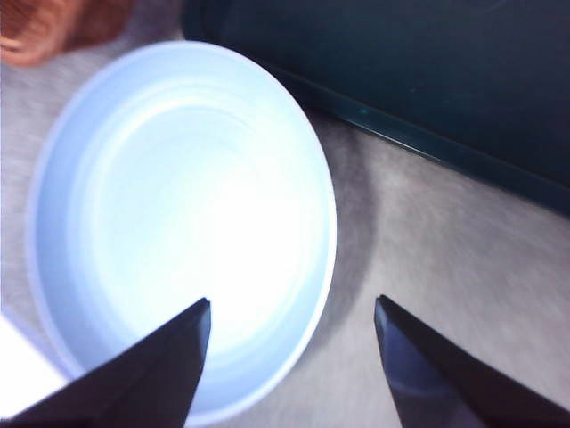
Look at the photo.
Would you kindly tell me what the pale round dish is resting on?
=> A grey, mottled surface
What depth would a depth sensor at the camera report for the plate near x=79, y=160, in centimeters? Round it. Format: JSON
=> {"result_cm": 26}
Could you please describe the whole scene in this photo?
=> A pale, round dish rests on a grey, mottled surface, with two dark gripper fingers reaching in from the bottom edge. A large dark object with a straight edge fills the upper right, and part of a reddish-brown object shows in the top left corner. Part of a bright white object is also visible at the lower left.
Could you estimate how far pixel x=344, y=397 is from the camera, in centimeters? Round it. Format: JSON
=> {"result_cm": 20}
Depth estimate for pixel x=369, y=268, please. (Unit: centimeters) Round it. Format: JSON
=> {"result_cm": 20}
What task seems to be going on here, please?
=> The gripper seems to be reaching towards the rim of a pale dish, perhaps to pick it up.
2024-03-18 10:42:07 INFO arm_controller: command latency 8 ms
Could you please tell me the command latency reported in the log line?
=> 8 ms
